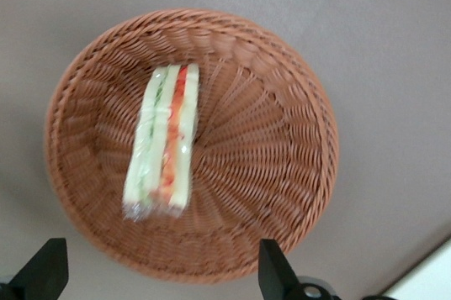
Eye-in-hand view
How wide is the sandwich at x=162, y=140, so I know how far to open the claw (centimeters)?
That'd be about 4.9 cm.
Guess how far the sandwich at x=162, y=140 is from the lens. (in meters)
Around 0.276 m.
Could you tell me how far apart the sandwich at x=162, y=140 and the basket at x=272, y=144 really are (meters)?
My estimate is 0.136 m.
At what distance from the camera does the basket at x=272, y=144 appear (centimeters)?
Somewhere near 35.3 cm.
